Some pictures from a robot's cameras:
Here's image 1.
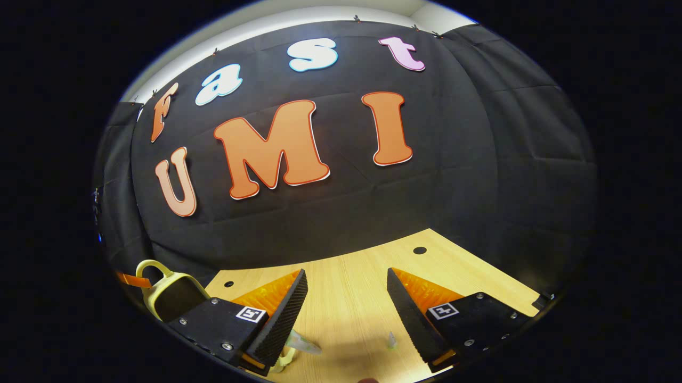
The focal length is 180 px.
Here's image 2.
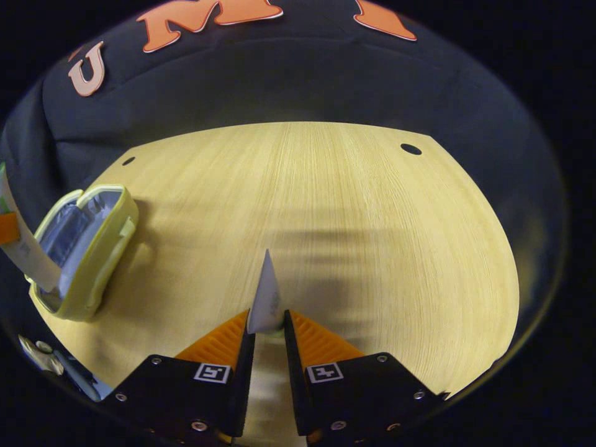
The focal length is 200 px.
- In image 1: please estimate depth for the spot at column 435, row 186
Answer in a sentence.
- I'd estimate 63.7 cm.
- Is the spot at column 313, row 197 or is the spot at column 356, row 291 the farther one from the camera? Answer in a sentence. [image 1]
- The spot at column 313, row 197 is the farther one.
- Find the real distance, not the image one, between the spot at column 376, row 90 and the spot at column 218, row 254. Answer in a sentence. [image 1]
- That's roughly 99.3 cm.
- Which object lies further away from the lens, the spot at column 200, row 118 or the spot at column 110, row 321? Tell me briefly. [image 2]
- The spot at column 200, row 118, I'd say.
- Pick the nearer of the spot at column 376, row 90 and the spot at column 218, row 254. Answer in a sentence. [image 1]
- The spot at column 376, row 90 sits closer.
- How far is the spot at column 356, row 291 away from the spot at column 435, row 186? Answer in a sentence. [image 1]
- I get 54.4 cm.
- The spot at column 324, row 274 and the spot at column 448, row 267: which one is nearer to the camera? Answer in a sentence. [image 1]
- The closer one is the spot at column 448, row 267.
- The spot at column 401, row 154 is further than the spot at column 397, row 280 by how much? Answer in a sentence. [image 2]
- The gap is 17.7 cm.
